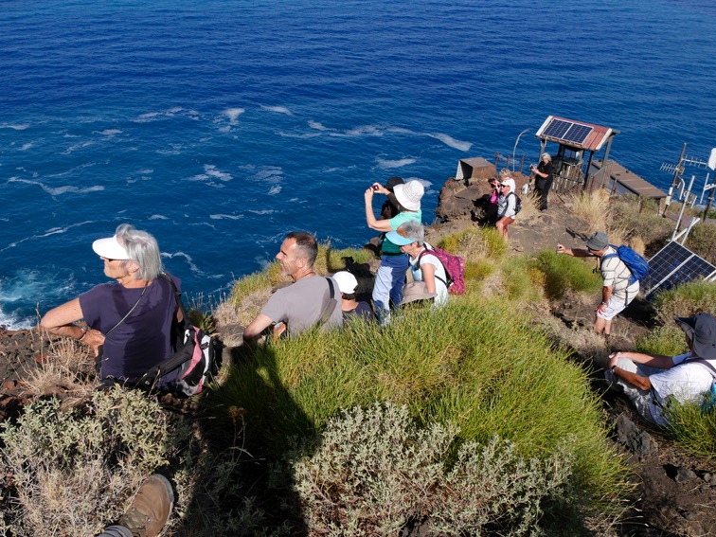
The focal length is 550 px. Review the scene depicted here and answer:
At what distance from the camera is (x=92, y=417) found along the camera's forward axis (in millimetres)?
4134

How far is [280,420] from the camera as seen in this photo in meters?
4.28

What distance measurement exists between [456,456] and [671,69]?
270ft

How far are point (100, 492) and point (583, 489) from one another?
3.34m

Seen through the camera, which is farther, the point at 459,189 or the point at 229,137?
the point at 229,137

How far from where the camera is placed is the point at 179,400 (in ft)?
15.9

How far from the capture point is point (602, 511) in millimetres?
4002

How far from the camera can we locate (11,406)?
469 centimetres

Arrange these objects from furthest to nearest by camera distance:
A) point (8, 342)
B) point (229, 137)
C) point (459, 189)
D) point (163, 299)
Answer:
1. point (229, 137)
2. point (459, 189)
3. point (8, 342)
4. point (163, 299)

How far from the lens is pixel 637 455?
16.8ft

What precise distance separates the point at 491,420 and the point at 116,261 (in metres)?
3.07

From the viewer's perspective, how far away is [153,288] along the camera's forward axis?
436cm

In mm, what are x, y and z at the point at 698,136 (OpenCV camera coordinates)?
(30425, -11771, 50413)

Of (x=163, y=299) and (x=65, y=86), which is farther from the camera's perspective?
(x=65, y=86)

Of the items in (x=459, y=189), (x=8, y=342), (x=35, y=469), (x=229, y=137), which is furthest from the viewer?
(x=229, y=137)

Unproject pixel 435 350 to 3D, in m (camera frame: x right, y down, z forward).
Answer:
(0.68, 0.73, 4.92)

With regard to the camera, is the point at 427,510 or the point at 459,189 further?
the point at 459,189

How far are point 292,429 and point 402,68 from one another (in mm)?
65909

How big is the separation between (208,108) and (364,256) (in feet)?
138

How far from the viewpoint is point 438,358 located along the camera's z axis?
16.0ft

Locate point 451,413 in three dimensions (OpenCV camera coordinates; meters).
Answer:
(0.70, 1.09, 4.20)

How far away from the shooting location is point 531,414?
4346 millimetres

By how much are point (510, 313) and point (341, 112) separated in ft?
153
